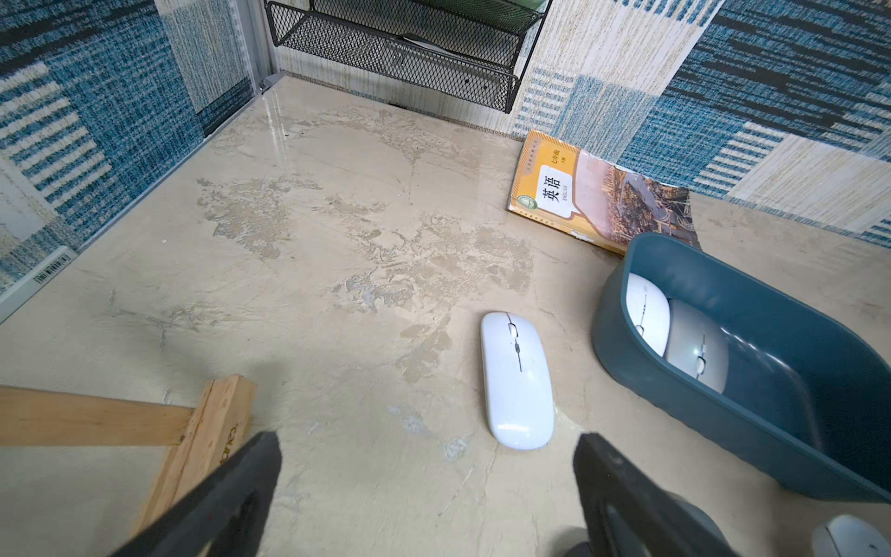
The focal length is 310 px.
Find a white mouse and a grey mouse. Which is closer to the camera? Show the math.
White mouse: pixel (515, 366), depth ≈ 25.5 cm
Grey mouse: pixel (697, 341), depth ≈ 30.7 cm
Compare the depths: 25.5 < 30.7
Closer: white mouse
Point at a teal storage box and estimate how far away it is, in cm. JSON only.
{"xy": [799, 414], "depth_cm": 31.0}
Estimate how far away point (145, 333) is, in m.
0.245
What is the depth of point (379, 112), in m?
0.493
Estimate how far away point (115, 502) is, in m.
0.186
